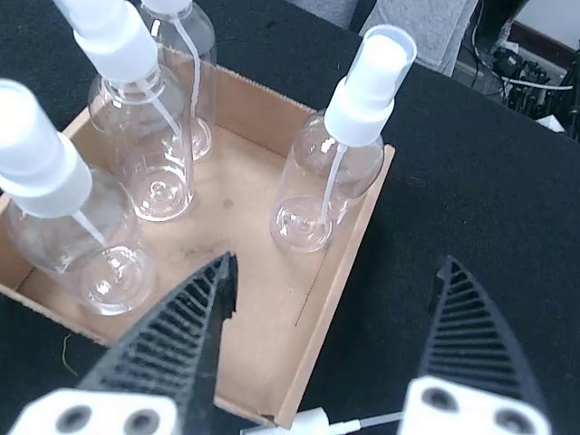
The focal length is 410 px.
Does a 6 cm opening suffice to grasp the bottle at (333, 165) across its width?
yes
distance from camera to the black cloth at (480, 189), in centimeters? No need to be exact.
approx. 28 cm
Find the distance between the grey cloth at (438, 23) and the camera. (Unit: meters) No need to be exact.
approx. 0.39 m
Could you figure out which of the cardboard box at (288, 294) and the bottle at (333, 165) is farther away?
the cardboard box
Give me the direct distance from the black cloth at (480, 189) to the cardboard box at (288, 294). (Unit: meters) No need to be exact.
approx. 0.16 m
